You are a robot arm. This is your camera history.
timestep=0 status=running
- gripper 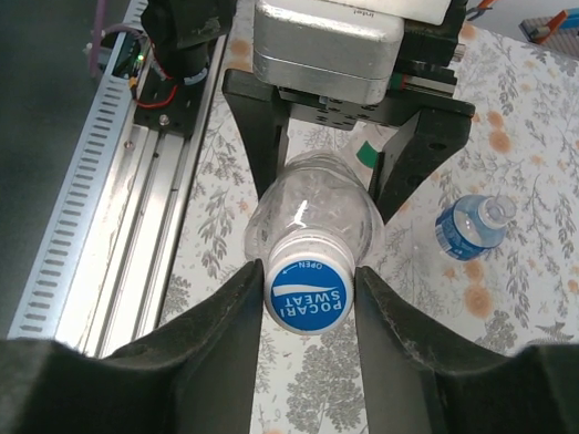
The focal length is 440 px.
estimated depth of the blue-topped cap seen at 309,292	13.9cm
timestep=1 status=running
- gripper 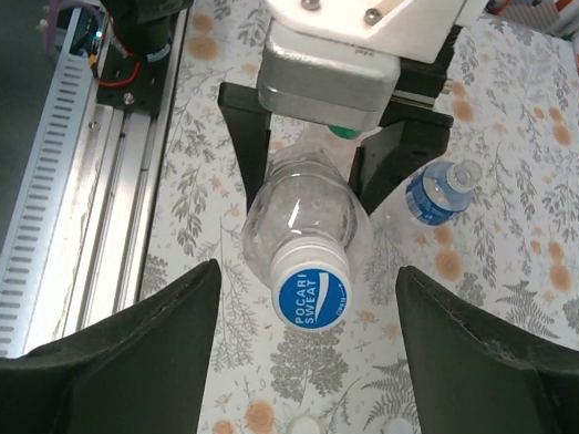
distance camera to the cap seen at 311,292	15.5cm
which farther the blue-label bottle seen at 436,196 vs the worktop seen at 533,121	the worktop
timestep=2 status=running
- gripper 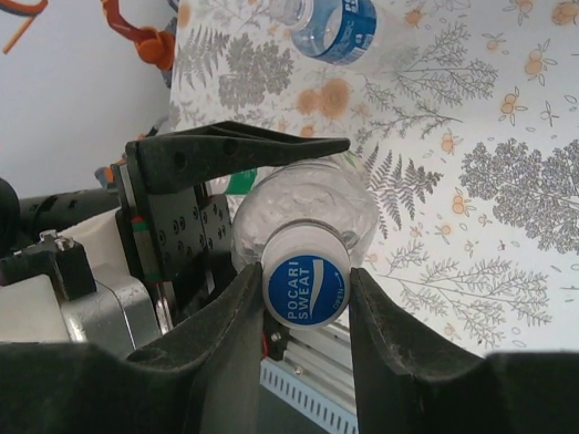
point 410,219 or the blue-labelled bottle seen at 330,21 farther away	point 410,219
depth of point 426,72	41.7cm
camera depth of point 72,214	21.9cm
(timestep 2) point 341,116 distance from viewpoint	49.4cm
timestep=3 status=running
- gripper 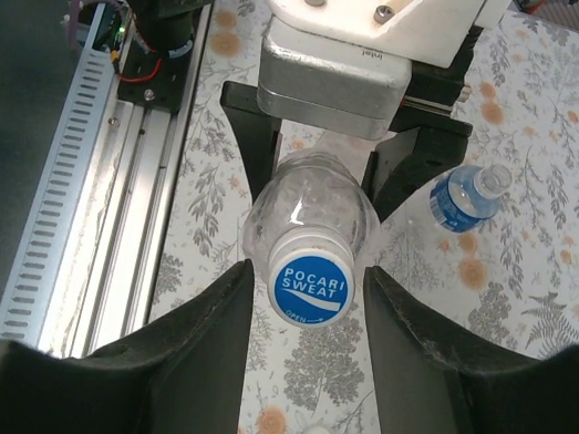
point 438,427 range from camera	5.8cm
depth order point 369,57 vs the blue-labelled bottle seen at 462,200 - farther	the blue-labelled bottle seen at 462,200
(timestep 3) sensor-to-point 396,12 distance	12.0cm
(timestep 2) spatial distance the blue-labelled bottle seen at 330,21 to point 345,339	32.1cm
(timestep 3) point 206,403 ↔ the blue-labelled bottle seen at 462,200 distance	40.9cm
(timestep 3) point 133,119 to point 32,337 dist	25.1cm
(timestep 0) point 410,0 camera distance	11.6cm
